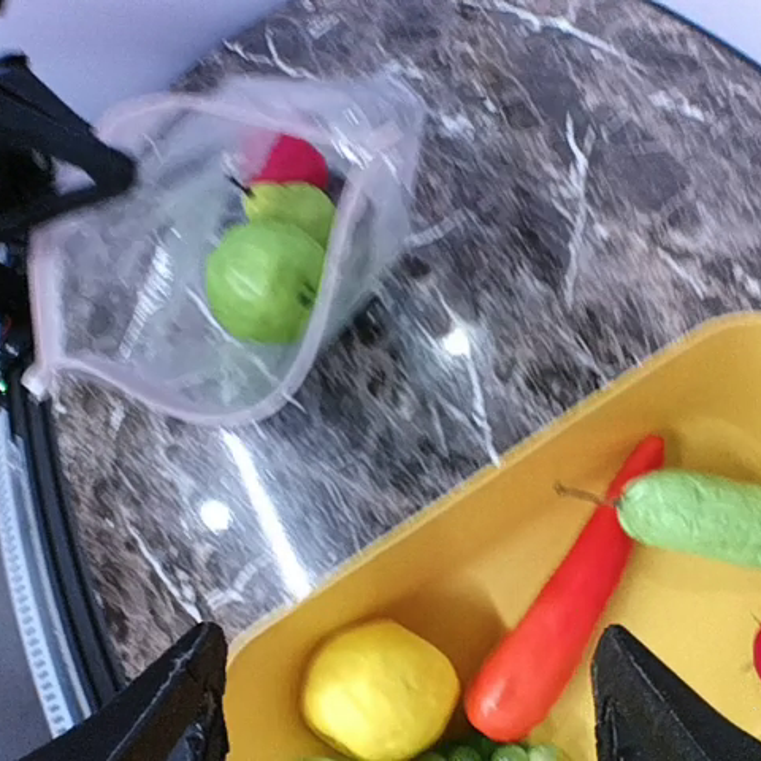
Prompt: For the red pepper near (523, 677) to come early in a sideways sweep across the picture, which side should the sweep start on, right or left?
Response: Right

Prompt: If the yellow fruit near (379, 688) and the green fruit near (262, 273) were swept leftward together in the camera's view, which of the green fruit near (262, 273) or the yellow fruit near (379, 688) would be at the back, liable to be bumped from behind?
Response: The yellow fruit

Prompt: An arm moving in from the image's right side grabs the first object it reaches horizontally. Which is it, the yellow fruit near (379, 688) or the red pepper near (523, 677)?
Response: The red pepper

Prompt: In an image editor, if I drag the gripper horizontally until it overlaps the green fruit near (262, 273), which direction, left or right, do I drag?
Response: Left

